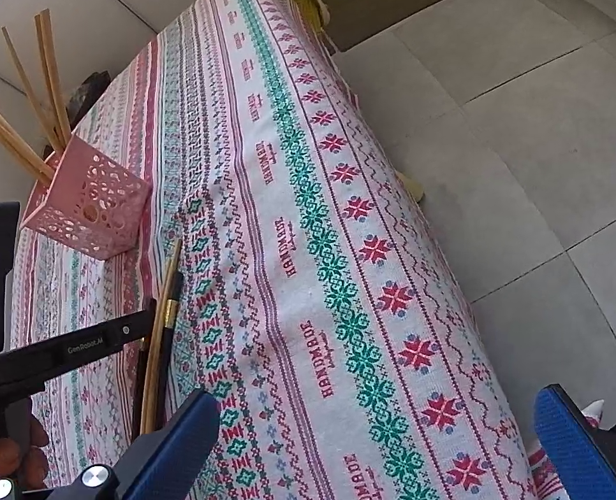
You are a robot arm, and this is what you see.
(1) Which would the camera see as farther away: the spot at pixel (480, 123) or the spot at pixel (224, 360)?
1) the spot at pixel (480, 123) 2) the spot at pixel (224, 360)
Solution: 1) the spot at pixel (480, 123)
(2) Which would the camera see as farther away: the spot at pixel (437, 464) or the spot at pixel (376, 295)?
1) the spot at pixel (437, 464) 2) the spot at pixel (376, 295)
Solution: 2) the spot at pixel (376, 295)
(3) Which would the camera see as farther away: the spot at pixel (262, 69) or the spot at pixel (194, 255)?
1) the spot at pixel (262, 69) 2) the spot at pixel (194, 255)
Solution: 1) the spot at pixel (262, 69)
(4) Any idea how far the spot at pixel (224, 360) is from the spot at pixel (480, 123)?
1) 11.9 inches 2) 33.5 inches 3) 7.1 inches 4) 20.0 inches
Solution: 4) 20.0 inches
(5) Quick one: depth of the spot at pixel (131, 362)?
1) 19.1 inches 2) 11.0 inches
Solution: 2) 11.0 inches
